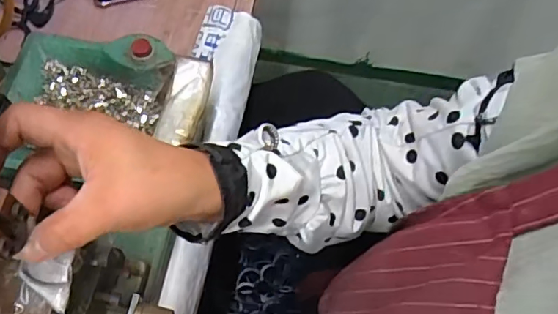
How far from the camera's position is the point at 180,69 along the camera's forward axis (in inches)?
18.68

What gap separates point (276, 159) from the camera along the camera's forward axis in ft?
1.017

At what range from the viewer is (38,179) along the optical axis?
0.845ft

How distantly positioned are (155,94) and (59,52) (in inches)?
4.30

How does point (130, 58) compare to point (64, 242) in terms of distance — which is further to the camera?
point (130, 58)

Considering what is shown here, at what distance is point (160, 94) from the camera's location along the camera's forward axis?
1.549 ft

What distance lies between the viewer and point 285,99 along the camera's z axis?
28.16 inches

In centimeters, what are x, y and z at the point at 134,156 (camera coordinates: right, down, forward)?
(-7.4, 0.0, 25.2)

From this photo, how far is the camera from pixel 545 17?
4.111ft

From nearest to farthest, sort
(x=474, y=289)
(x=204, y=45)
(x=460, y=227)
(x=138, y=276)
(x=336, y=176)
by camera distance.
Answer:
1. (x=474, y=289)
2. (x=460, y=227)
3. (x=336, y=176)
4. (x=138, y=276)
5. (x=204, y=45)

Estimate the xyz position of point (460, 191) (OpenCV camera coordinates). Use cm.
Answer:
(9.5, 1.8, 30.7)

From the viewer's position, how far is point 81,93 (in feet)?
1.531

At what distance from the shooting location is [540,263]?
0.816 feet

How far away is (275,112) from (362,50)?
75.2 cm

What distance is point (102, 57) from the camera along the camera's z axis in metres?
0.475

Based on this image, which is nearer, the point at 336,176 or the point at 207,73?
the point at 336,176

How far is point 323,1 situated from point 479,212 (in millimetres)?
1079

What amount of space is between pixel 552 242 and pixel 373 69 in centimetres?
130.1

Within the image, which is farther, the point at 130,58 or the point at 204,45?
the point at 204,45

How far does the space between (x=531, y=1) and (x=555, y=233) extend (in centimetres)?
110.0

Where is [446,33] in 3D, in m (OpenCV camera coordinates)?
(0.380, -0.297, 1.313)

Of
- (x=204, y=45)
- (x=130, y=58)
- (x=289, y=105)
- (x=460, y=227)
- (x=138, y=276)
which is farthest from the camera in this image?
(x=289, y=105)

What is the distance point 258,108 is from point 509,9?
29.82 inches
